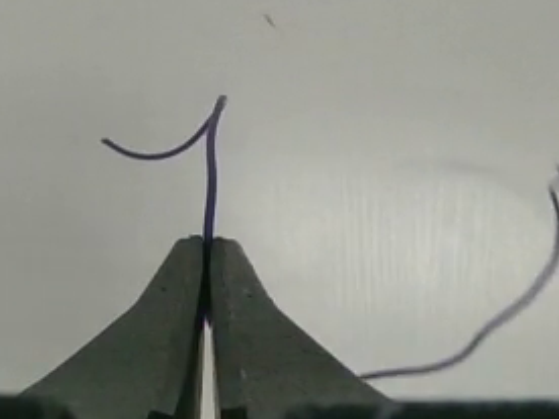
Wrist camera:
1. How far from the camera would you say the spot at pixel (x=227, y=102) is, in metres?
0.387
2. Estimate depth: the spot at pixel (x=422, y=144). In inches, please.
15.6
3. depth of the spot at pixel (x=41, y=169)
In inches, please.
15.0
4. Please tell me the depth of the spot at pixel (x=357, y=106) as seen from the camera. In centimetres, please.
39.3
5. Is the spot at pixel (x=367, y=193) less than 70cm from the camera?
Yes.
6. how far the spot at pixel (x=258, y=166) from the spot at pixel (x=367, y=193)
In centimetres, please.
5.5
